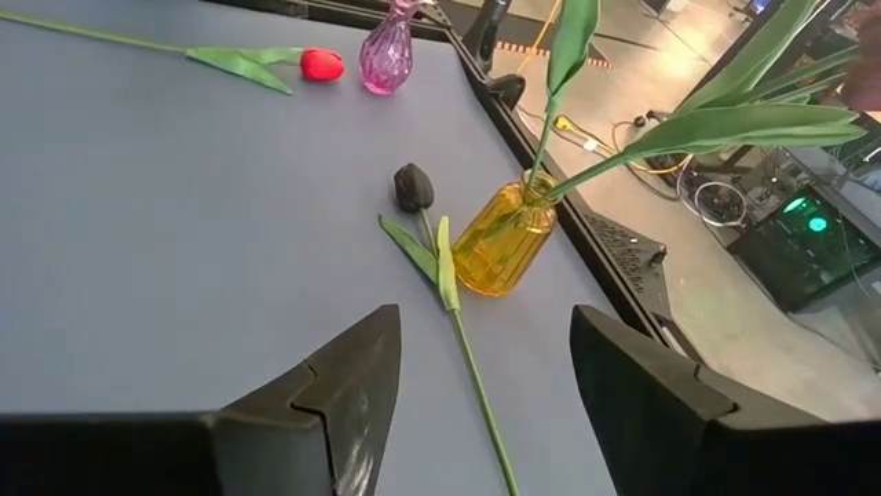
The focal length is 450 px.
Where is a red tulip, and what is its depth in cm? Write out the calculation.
Location: (320, 62)
Endpoints: (299, 64), (343, 64)
Span in pixels = 343 - 299 = 44 px
Real span ≈ 4.7 cm
Distance = focal length · real span / span in pixels = 450 · 4.7 / 44 = 48.1 cm
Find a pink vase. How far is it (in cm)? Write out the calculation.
Location: (388, 55)
Endpoints: (364, 41), (412, 49)
Span in pixels = √((412 - 364)² + (49 - 41)²) = 49 px
Real span ≈ 5.3 cm
Distance = focal length · real span / span in pixels = 450 · 5.3 / 49 = 48.7 cm
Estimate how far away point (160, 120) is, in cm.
38.1
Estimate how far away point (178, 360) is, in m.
0.270
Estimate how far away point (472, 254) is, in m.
0.392
